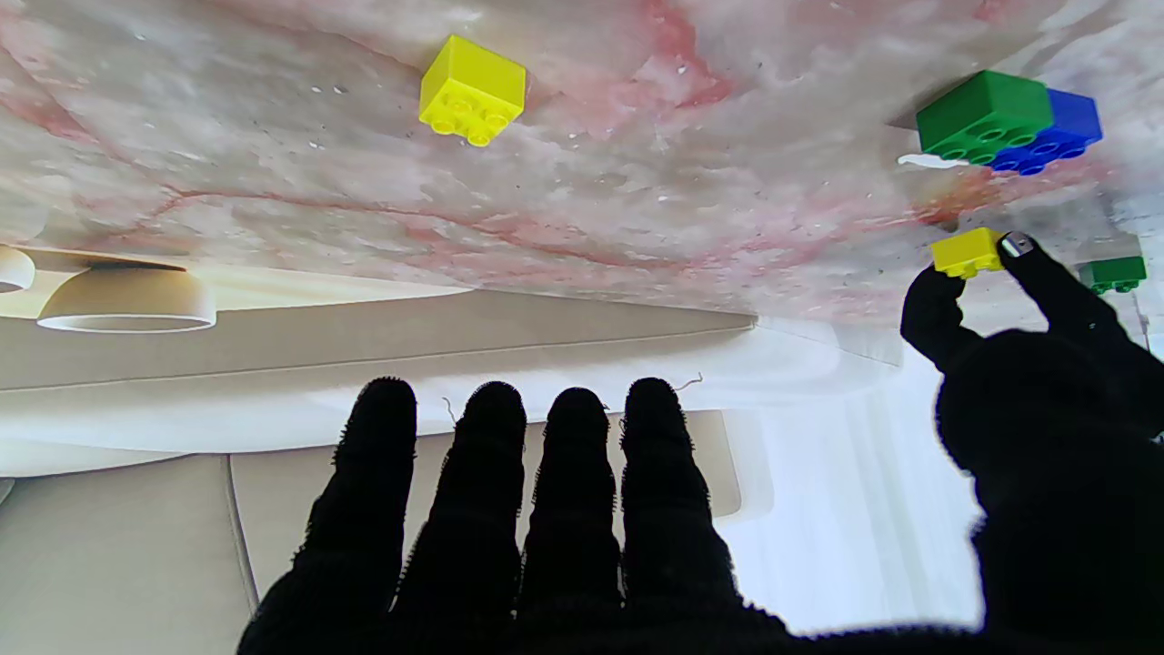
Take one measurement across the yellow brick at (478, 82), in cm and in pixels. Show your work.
True span: about 3.4 cm
Opposite edges: (455, 133), (492, 53)
Apparent span = sqrt((492 - 455)^2 + (133 - 53)^2) = 88 px
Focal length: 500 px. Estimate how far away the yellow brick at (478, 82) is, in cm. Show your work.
Distance = focal length * true span / apparent span = 500 * 3.4 / 88 = 19.3 cm
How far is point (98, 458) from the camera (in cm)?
40.3
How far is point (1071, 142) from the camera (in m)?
0.212
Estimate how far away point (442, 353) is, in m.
0.504
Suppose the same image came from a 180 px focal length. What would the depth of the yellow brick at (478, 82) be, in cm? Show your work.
Distance = focal length * true span / apparent span = 180 * 3.4 / 88 = 7.0 cm
